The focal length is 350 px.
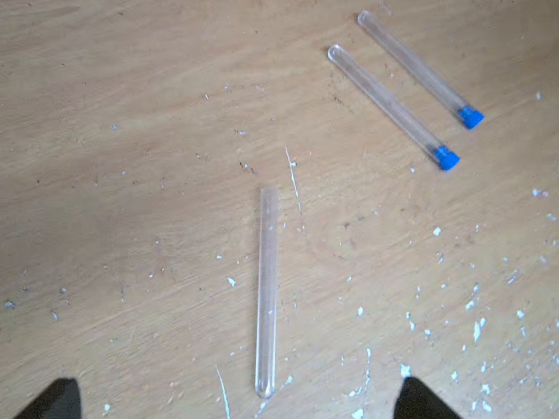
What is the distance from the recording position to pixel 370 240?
0.318m

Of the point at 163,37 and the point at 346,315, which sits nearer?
the point at 346,315

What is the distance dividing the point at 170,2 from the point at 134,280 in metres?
0.264

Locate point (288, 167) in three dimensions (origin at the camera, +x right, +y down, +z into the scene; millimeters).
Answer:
(6, -36, 319)

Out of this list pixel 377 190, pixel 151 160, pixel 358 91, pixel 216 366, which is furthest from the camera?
pixel 358 91

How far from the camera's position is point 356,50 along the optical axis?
1.241ft

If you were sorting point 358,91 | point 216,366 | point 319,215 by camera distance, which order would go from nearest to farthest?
1. point 216,366
2. point 319,215
3. point 358,91

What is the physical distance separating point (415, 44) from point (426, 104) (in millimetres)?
72

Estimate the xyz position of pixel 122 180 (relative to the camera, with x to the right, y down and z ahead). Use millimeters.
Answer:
(-132, -23, 279)

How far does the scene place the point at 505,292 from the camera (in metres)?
0.335

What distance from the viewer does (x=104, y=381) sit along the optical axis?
23.6 cm

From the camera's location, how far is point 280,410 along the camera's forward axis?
0.261 m

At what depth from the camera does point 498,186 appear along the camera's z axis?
36.7cm

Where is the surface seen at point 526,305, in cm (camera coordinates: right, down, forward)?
(20.6, 7.6, 33.7)

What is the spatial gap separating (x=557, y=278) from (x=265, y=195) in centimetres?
26.9

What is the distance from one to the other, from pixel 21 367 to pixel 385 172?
12.90 inches

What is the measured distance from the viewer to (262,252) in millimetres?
289

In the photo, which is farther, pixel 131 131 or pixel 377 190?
pixel 377 190

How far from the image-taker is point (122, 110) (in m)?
0.297

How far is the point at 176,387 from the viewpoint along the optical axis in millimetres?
247

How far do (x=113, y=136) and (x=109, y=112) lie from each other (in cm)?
2.4

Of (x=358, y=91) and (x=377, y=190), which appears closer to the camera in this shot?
(x=377, y=190)

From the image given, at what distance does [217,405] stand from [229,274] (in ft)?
0.284
